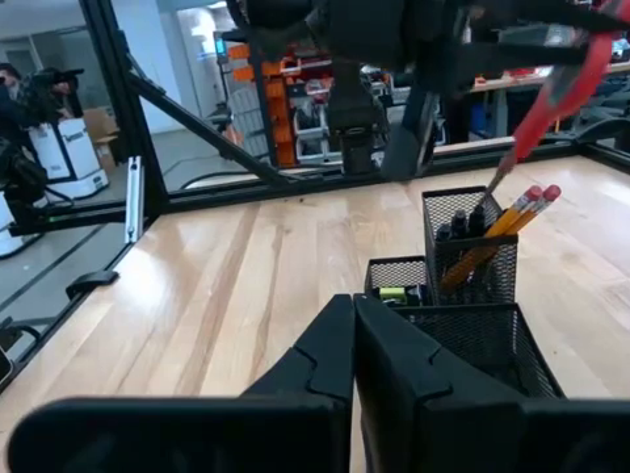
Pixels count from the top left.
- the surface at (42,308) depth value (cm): 210.0
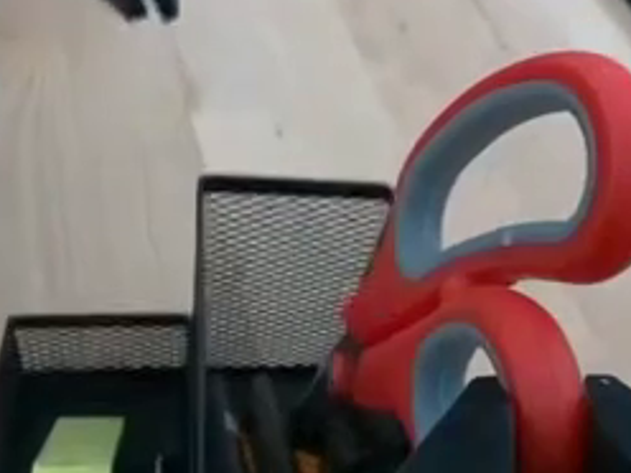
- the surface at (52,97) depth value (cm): 37.1
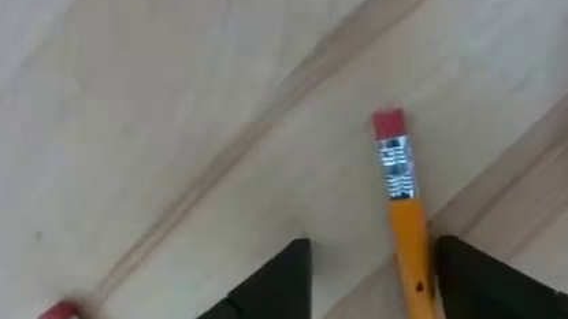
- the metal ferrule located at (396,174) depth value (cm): 8.7
